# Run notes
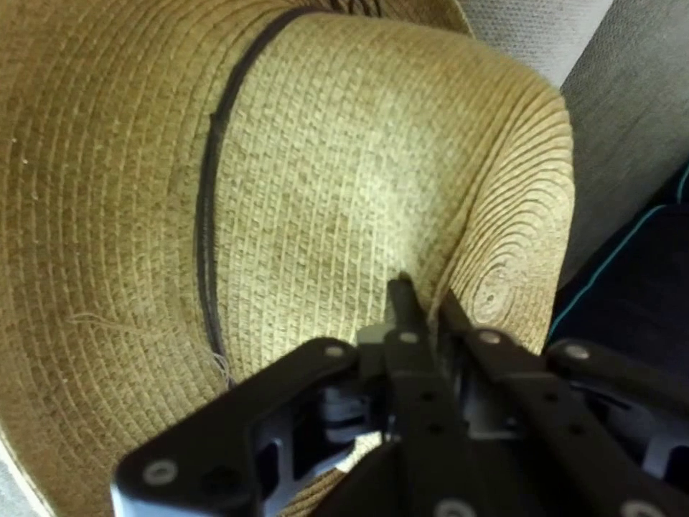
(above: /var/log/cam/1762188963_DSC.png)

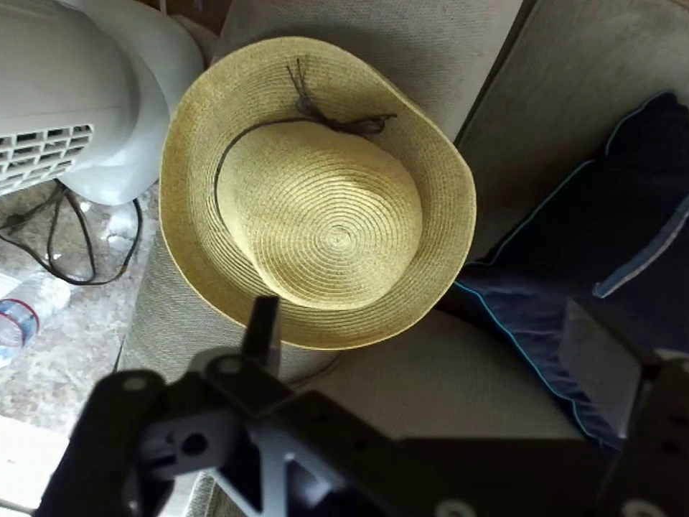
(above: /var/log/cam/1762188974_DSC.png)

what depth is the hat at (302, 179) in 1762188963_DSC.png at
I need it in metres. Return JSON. {"value_m": 0.174}
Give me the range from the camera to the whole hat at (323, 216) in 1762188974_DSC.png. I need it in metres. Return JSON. {"value_m": 0.450}
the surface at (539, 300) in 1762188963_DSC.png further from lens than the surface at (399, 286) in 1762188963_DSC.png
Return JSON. {"value": true}
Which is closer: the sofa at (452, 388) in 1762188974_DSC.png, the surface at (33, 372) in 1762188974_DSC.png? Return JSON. {"value": "sofa at (452, 388) in 1762188974_DSC.png"}
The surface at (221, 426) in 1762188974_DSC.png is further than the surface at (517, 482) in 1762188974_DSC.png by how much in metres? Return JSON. {"value_m": 0.027}
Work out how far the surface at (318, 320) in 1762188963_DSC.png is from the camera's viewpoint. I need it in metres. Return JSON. {"value_m": 0.182}
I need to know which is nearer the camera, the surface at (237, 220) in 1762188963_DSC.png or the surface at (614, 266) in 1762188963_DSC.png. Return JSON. {"value": "surface at (237, 220) in 1762188963_DSC.png"}
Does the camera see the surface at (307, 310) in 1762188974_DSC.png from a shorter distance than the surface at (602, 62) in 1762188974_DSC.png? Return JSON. {"value": true}
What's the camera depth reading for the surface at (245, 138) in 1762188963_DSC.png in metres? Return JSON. {"value_m": 0.178}
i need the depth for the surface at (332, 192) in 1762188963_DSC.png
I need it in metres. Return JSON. {"value_m": 0.172}
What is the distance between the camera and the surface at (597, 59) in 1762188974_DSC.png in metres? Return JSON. {"value_m": 0.722}
